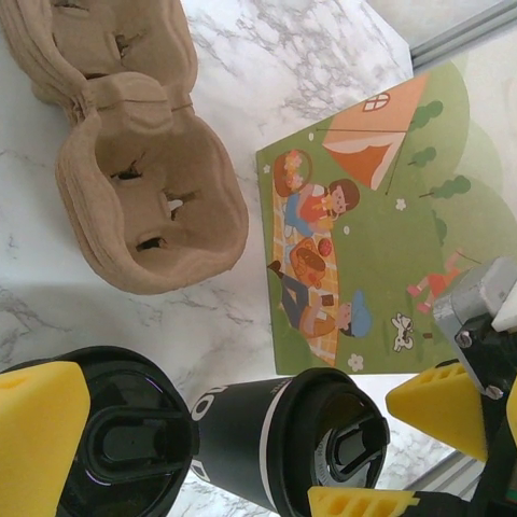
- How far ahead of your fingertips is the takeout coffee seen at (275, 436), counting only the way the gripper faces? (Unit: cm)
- 7.4 centimetres more.
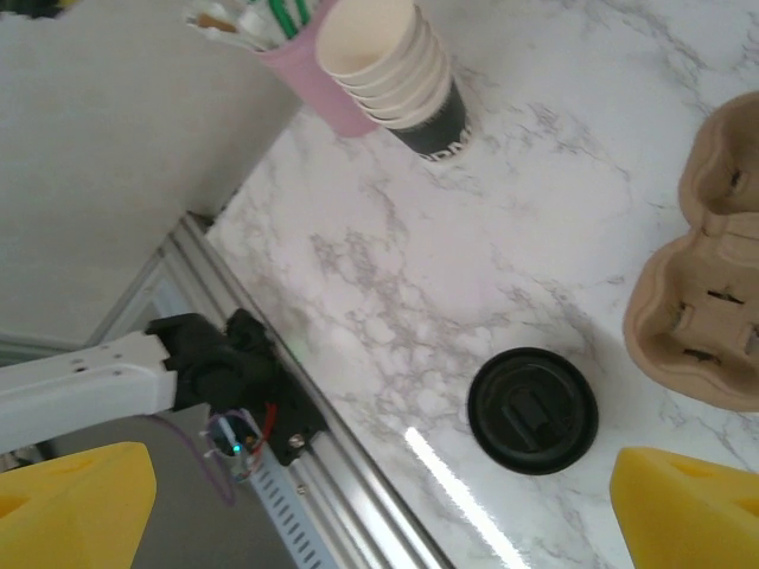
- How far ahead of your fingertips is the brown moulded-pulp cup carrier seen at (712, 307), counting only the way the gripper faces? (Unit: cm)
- 22.9 centimetres more.
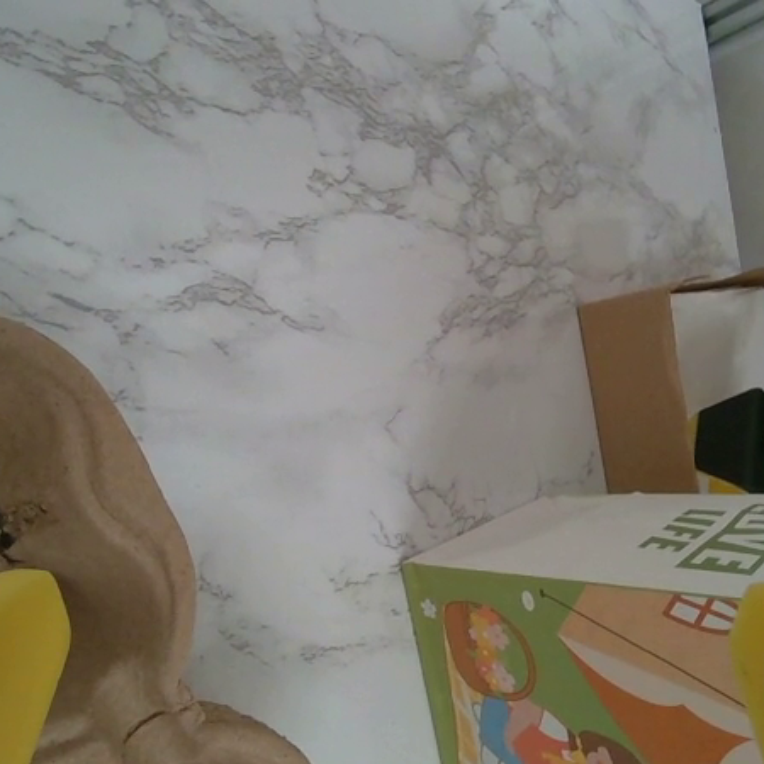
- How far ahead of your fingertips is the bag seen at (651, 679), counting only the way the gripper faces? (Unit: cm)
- 7.0 centimetres more.
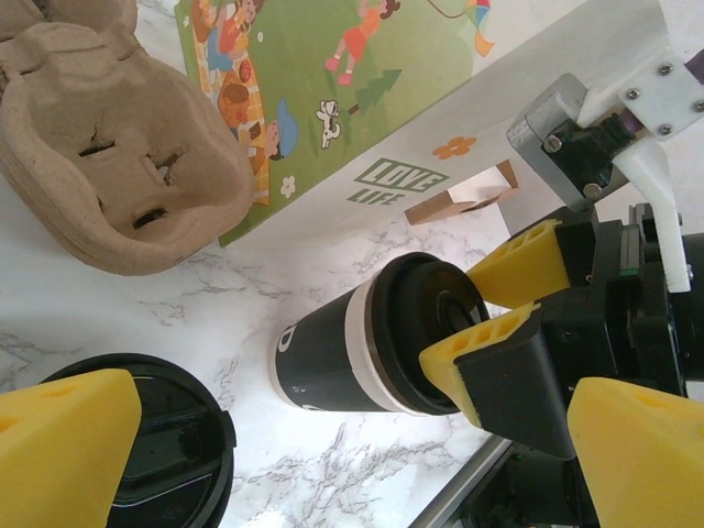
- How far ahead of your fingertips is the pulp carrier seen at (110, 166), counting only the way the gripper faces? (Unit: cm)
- 16.3 centimetres more.
